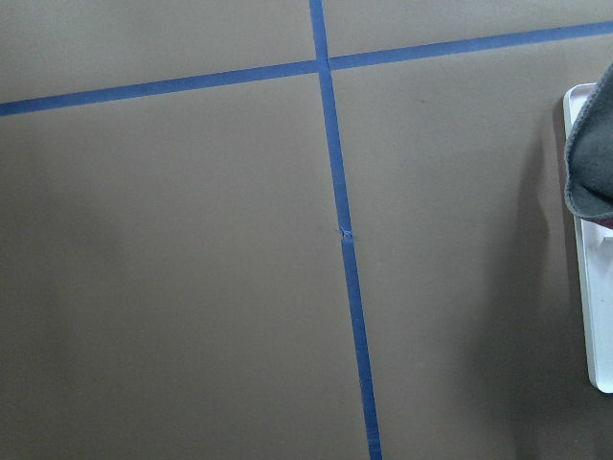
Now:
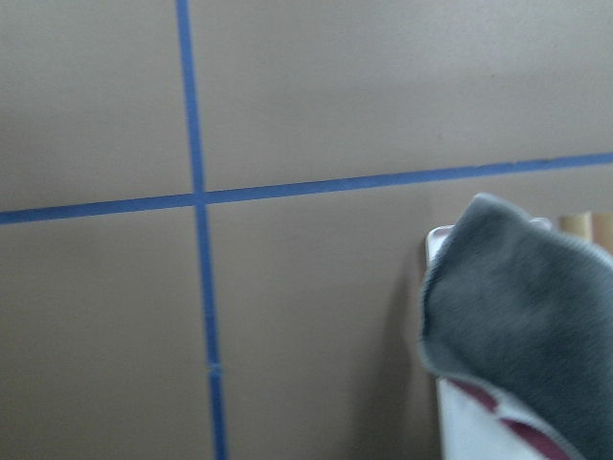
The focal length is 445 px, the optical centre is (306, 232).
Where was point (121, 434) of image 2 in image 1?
[258, 300]
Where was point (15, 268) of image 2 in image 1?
[148, 141]
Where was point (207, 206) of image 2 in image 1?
[332, 72]
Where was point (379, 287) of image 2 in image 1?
[513, 152]
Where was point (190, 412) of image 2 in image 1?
[324, 279]
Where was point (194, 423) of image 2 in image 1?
[329, 289]
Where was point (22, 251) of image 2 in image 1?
[154, 124]
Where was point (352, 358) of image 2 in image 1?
[486, 225]
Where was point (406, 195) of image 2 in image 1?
[540, 54]
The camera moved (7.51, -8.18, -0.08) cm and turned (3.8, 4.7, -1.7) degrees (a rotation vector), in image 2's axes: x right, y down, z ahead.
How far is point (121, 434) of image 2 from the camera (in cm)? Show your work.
In image 1: (258, 300)
Lens distortion: small
Corrected for the turn = (258, 300) rotated by (-3.8, -4.7, 1.7) degrees = (217, 330)
Parallax in y = 330 − 434 = -104 px
Pixels from centre = 330 − 232 = 98 px
Depth = (focal length × move down − pixels from centre × move ahead) ÷ parallax = (445 × (-8.18) − 98 × (-0.08)) ÷ (-104) = (-3640.1 − (-7.84)) ÷ (-104) = -3632.26 ÷ (-104) = 34.9 cm
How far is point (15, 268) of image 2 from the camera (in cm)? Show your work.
In image 1: (148, 141)
Lens distortion: small
Corrected for the turn = (148, 141) rotated by (-3.8, -4.7, 1.7) degrees = (110, 164)
Parallax in y = 164 − 268 = -104 px
Pixels from centre = 164 − 232 = -68 px
Depth = (focal length × move down − pixels from centre × move ahead) ÷ parallax = (445 × (-8.18) − (-68) × (-0.08)) ÷ (-104) = (-3640.1 − 5.44) ÷ (-104) = -3645.54 ÷ (-104) = 35.1 cm
